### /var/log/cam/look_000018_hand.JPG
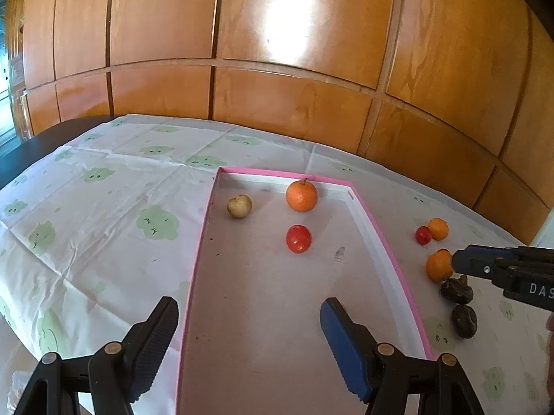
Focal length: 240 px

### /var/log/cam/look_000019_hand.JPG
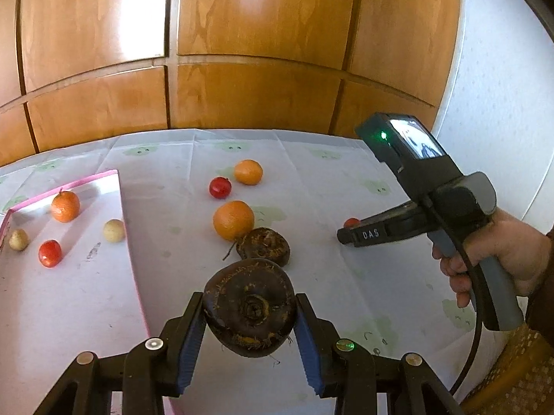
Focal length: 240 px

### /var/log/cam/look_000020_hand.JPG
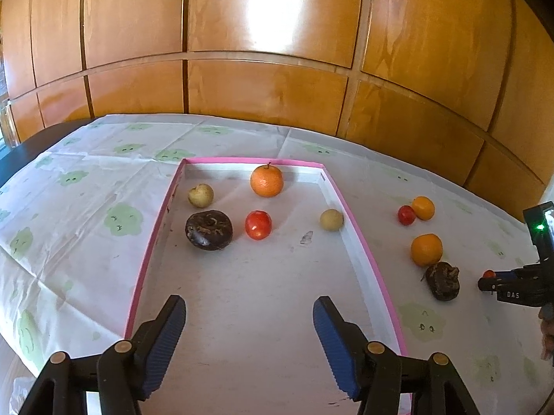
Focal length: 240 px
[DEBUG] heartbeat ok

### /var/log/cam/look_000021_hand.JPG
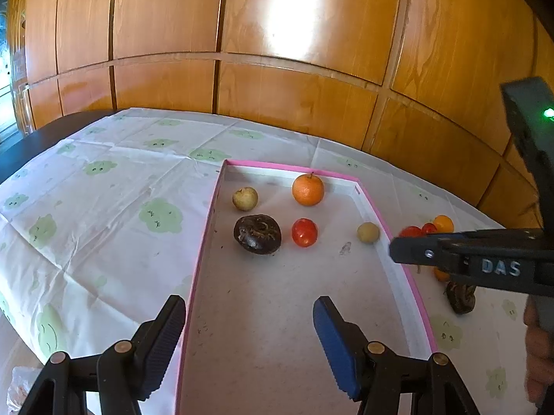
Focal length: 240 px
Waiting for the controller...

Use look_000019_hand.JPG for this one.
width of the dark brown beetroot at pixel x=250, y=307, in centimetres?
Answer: 4.1
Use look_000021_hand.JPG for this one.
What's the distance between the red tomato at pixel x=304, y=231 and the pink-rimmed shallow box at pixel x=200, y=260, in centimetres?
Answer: 10.0
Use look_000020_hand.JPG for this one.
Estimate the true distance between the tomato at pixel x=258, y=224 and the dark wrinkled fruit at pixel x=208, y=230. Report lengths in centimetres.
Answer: 4.7
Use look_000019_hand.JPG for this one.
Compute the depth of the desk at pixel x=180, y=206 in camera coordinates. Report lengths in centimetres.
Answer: 27.9
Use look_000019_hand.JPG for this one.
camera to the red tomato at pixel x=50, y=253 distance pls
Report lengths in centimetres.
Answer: 17.7
